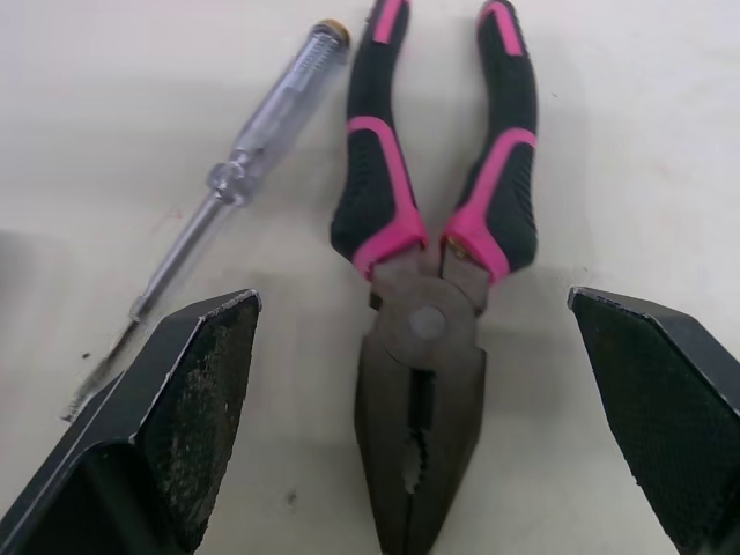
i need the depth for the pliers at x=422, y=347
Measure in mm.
It's about 93 millimetres away.
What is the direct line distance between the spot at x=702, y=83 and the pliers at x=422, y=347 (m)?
roughly 0.13 metres
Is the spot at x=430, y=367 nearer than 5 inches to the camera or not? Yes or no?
Yes.
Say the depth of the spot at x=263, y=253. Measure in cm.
12 centimetres, roughly.
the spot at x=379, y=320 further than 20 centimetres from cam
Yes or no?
No.
